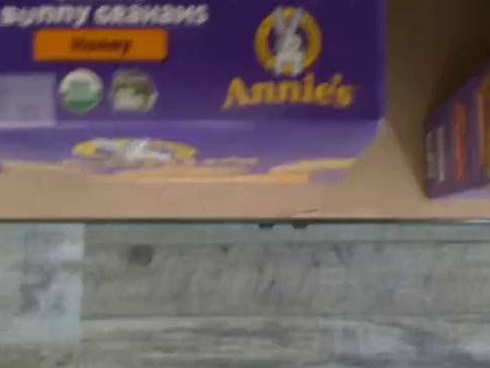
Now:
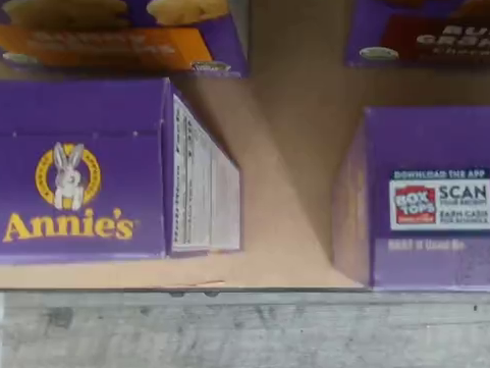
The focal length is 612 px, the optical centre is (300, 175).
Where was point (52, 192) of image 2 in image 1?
[272, 56]
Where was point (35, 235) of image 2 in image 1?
[254, 102]
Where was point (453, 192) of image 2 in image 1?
out of view
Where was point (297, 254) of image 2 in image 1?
[390, 185]
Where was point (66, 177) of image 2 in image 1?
[287, 42]
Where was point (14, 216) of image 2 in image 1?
[235, 81]
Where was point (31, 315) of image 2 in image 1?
[111, 252]
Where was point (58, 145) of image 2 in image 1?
[279, 8]
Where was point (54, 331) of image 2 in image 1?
[134, 269]
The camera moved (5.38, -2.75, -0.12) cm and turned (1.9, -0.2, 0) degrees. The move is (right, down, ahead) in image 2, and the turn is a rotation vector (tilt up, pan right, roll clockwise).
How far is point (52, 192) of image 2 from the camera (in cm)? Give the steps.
In image 1: (272, 56)
Lens distortion: small
With the camera's turn undone = (272, 56) rotated by (-1.9, 0.2, 0) degrees = (274, 77)
Disparity in x = 274 - 52 = 222 px
Pixels from centre = 274 - 300 = -26 px
Depth = (focal length × move right - pixels from centre × move ahead) / disparity = (612 × 5.38 - (-26) × (-0.12)) / 222 = (3292.56 - 3.12) / 222 = 3289.44 / 222 = 14.8 cm
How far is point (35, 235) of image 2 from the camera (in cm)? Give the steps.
In image 1: (254, 102)
Lens distortion: small
With the camera's turn undone = (254, 102) rotated by (-1.9, 0.2, 0) degrees = (256, 123)
Disparity in x = 256 - 35 = 221 px
Pixels from centre = 256 - 300 = -44 px
Depth = (focal length × move right - pixels from centre × move ahead) / disparity = (612 × 5.38 - (-44) × (-0.12)) / 221 = (3292.56 - 5.28) / 221 = 3287.28 / 221 = 14.9 cm
